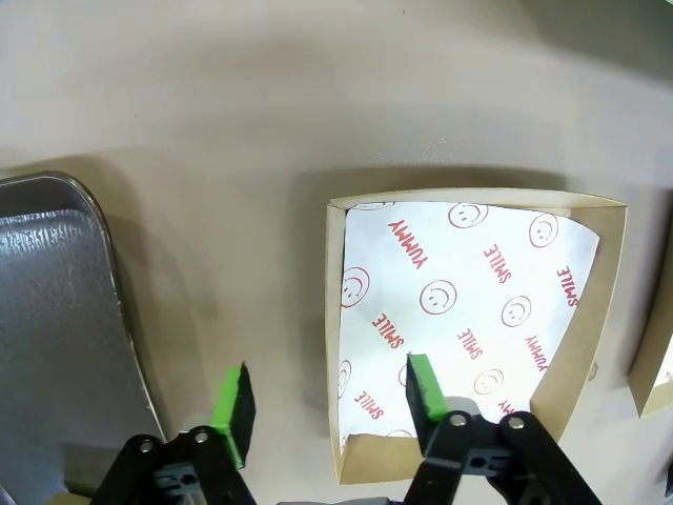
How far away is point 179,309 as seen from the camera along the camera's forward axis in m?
0.17

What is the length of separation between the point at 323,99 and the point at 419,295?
0.313ft

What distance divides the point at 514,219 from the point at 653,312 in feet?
0.46

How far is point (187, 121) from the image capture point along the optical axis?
5.57 inches

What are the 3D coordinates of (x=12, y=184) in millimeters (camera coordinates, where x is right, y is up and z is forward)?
(-139, 31, 119)

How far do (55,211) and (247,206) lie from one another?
3.81 inches

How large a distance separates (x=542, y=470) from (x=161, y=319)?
0.17 metres

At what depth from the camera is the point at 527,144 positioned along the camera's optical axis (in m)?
0.15

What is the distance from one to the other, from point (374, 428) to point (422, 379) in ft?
0.28

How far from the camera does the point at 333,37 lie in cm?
13.5

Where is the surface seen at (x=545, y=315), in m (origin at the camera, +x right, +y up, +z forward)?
(0.111, -0.031, 0.180)

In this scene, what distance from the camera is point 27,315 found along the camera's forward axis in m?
0.16

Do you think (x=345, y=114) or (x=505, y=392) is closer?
(x=345, y=114)

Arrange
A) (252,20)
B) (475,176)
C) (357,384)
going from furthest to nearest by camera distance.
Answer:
(357,384) → (475,176) → (252,20)

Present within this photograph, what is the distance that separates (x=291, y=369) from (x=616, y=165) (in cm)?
20.0

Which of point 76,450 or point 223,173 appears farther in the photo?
point 76,450

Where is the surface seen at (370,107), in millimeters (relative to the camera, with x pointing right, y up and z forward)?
(14, 60, 145)

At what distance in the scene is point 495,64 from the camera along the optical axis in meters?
0.14

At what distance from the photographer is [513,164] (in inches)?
6.11

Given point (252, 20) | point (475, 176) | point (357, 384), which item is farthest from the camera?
point (357, 384)

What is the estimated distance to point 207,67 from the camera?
0.444ft

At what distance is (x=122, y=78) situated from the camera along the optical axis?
13.3cm

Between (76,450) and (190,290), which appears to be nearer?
(190,290)
